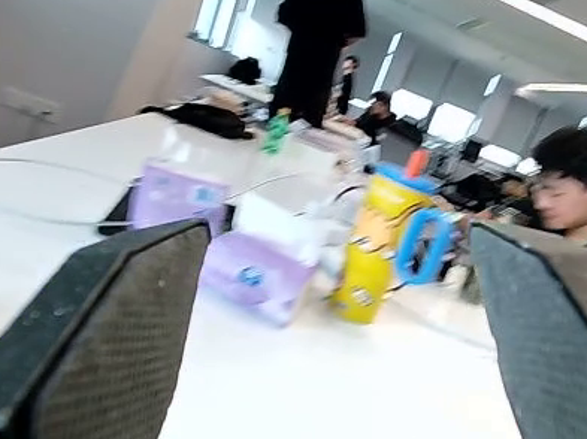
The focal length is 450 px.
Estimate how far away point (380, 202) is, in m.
0.548
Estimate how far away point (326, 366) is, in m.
0.470
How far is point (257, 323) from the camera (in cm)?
49.6
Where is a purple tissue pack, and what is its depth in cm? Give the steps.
Location: (166, 197)
Opposite edges: (134, 193), (224, 207)
Size in pixels = sqrt((224 - 134)^2 + (207 - 193)^2) = 91 px
Actual size: about 10.1 cm
Depth = focal length * actual size / size in pixels = 450 * 10.1 / 91 = 49.9 cm
